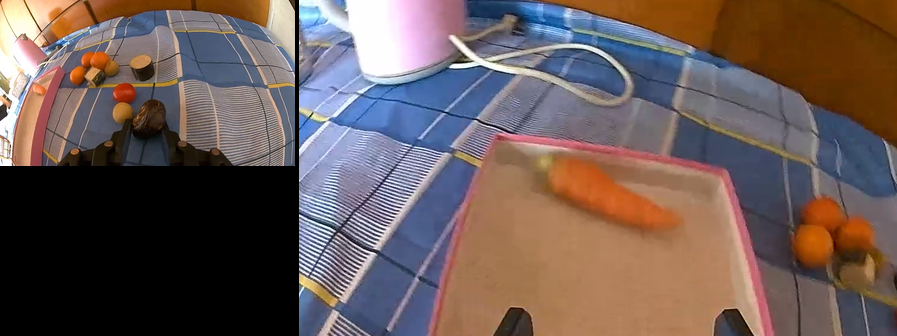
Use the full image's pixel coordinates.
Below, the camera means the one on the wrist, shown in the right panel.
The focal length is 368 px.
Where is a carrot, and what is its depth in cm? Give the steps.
Position in the image: (609, 193)
Edge pixels: (537, 158), (670, 230)
Span in the image = √((670 - 537)² + (230 - 158)²) = 151 px
True span ≈ 11.3 cm
Depth = focal length · true span / span in the image = 368 · 11.3 / 151 = 27.5 cm
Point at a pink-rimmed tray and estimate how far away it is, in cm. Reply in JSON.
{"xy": [739, 233], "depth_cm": 25.6}
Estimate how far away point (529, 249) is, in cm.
23.8
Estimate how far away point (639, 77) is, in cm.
41.0
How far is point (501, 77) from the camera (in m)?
0.367
